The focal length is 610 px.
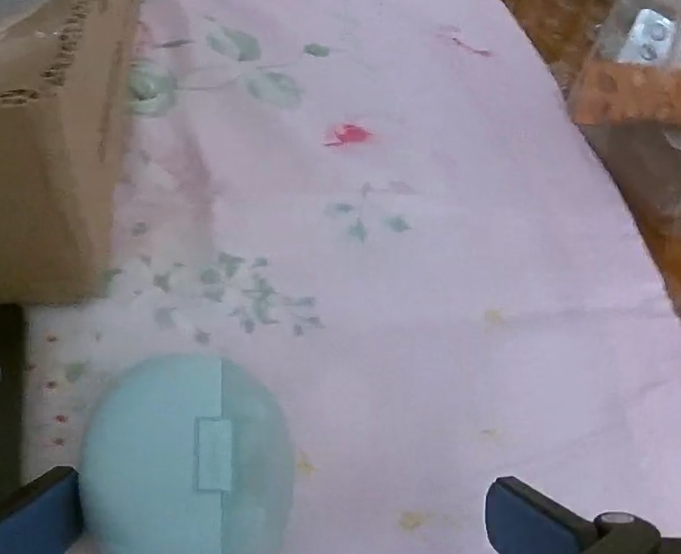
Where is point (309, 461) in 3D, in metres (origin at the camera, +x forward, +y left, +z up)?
(0.154, 0.008, -0.047)

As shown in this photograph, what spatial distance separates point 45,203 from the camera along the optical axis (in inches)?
4.96

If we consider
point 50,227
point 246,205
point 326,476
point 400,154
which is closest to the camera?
point 50,227

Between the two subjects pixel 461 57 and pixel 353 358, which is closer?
pixel 353 358

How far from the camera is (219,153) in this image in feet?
0.683

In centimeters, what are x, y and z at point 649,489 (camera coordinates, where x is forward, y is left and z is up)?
(16.7, -9.8, -6.3)

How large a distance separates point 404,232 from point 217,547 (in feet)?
0.401

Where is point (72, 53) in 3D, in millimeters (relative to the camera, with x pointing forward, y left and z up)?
(116, 55, 48)

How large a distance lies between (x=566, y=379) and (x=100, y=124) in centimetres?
15.5

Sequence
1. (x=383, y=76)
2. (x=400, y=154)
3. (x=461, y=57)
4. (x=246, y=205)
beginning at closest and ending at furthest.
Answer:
(x=246, y=205) → (x=400, y=154) → (x=383, y=76) → (x=461, y=57)

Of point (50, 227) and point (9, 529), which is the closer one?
point (9, 529)

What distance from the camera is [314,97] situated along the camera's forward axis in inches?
9.24

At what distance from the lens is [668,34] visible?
0.232m

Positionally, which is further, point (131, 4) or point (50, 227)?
point (131, 4)

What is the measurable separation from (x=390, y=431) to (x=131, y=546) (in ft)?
0.255

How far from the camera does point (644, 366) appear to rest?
0.193m

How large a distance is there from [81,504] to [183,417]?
2.9 cm

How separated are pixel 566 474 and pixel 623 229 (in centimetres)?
10.8

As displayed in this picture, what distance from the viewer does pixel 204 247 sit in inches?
7.28

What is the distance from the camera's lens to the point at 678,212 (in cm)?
22.8

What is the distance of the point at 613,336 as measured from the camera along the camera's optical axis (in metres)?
0.197

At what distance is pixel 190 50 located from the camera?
240 mm

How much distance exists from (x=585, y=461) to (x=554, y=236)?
0.278 ft
